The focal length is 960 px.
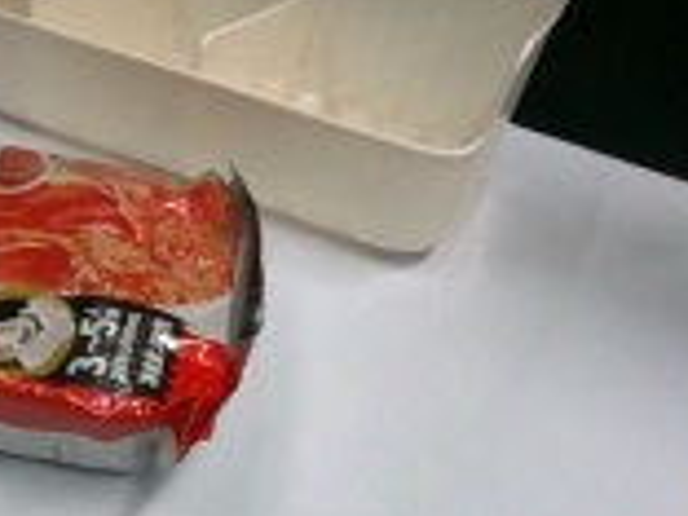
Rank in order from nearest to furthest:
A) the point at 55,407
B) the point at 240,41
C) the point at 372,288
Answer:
the point at 55,407 → the point at 372,288 → the point at 240,41

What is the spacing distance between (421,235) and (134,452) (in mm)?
173

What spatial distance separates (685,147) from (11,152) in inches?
23.24

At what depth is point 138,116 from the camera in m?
0.38

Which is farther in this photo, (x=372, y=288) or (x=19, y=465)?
(x=372, y=288)

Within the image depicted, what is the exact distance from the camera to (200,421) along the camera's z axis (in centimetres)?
22.2

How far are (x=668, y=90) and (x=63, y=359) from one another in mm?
646

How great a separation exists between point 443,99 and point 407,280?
0.448 ft

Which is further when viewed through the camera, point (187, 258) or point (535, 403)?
point (535, 403)

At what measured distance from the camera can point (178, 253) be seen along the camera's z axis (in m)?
0.28

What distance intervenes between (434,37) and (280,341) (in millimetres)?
209

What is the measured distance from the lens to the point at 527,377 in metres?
0.34

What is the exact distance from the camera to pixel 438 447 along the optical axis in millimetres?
291

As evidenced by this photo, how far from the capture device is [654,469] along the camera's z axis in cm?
30.7

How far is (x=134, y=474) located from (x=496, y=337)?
15.4cm

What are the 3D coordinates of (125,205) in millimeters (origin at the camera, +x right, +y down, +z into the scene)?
(-67, -16, 286)

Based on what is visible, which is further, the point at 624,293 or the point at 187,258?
the point at 624,293

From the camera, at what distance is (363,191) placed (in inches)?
14.47

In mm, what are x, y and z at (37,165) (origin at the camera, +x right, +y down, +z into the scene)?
(-103, -31, 313)

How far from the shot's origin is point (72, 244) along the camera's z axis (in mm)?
264

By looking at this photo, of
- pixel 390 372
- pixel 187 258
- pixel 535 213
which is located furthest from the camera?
pixel 535 213

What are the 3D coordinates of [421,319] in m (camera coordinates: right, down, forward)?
(0.027, 0.022, 0.350)

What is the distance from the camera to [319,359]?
1.029 feet
